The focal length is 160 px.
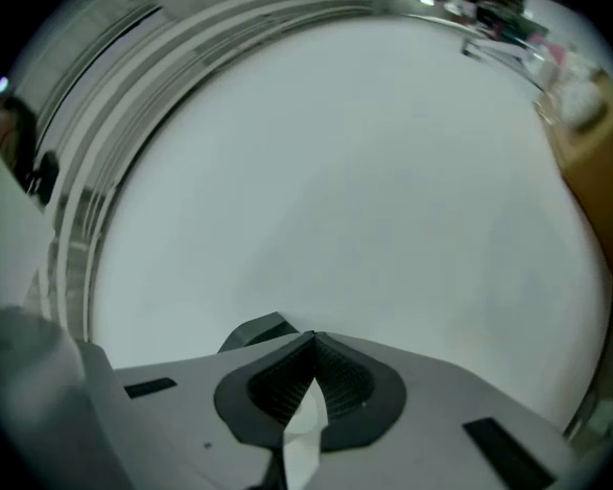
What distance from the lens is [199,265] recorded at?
0.918 ft

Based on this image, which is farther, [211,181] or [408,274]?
[211,181]

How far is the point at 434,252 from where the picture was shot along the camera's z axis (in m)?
0.174

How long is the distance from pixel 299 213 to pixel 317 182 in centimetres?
6.0

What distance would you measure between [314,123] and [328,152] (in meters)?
0.096

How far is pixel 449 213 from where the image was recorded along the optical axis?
0.179 m

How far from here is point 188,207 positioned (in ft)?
1.092

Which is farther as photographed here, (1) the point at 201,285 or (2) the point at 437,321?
(1) the point at 201,285

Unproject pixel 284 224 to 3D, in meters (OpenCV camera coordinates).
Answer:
(-0.034, -0.033, 0.244)

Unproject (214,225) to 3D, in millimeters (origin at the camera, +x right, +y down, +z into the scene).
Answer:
(-181, -40, 289)

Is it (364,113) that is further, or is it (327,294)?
(364,113)

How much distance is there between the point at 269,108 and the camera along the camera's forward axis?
0.350 meters

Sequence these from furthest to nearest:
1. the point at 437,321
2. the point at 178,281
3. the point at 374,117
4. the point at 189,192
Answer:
the point at 189,192 > the point at 178,281 > the point at 374,117 > the point at 437,321

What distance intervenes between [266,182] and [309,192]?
8.8 cm

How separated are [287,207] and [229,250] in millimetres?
128

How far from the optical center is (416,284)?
0.568ft

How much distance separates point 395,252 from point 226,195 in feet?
1.044

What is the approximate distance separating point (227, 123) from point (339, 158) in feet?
1.326

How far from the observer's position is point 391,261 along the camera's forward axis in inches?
7.44

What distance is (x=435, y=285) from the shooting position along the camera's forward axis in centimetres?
16.4

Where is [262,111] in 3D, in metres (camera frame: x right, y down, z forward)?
(-0.122, -0.365, 0.354)

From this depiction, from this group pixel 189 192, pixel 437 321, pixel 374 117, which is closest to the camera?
pixel 437 321

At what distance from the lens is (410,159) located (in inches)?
8.41
